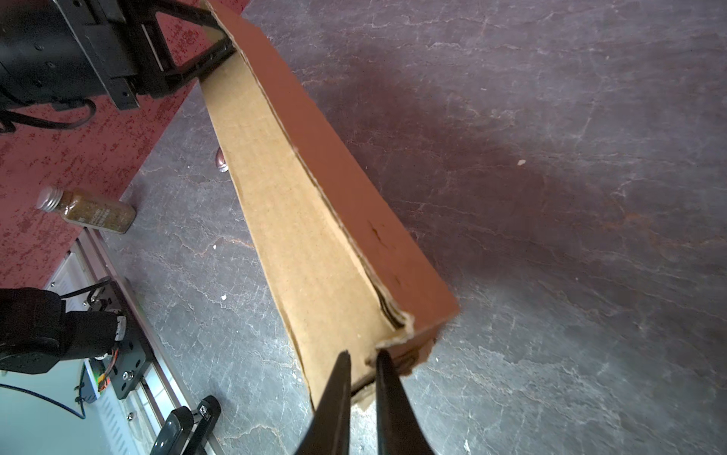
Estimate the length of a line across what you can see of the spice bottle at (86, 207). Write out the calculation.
Actual span ≈ 5.4 cm
Opposite edges: (81, 225), (90, 193)
Span in the image = sqrt((90 - 81)^2 + (225 - 193)^2) = 33 px
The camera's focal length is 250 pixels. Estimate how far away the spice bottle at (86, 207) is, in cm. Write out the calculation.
Distance = focal length * actual span / span in the image = 250 * 5.4 / 33 = 40.9 cm
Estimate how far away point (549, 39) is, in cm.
28.5
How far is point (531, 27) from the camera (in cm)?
29.8
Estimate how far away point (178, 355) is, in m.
0.361
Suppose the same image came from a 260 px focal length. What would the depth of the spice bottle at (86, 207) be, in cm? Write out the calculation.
Distance = focal length * actual span / span in the image = 260 * 5.4 / 33 = 42.5 cm
